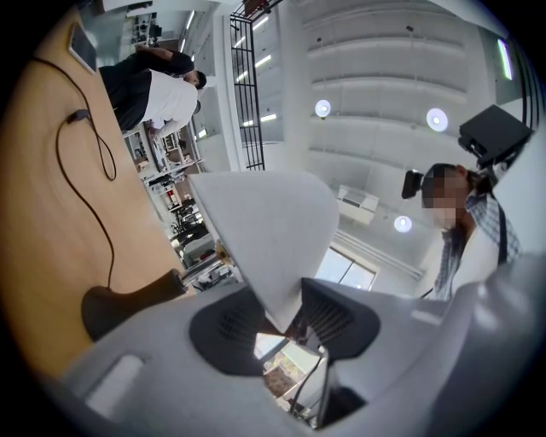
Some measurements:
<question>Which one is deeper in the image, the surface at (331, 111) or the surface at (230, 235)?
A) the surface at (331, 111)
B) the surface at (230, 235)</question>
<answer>A</answer>
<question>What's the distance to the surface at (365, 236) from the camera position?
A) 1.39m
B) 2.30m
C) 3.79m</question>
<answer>C</answer>
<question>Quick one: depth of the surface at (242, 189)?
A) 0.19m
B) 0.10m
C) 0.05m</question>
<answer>B</answer>
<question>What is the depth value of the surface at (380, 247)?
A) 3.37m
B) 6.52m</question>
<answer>A</answer>
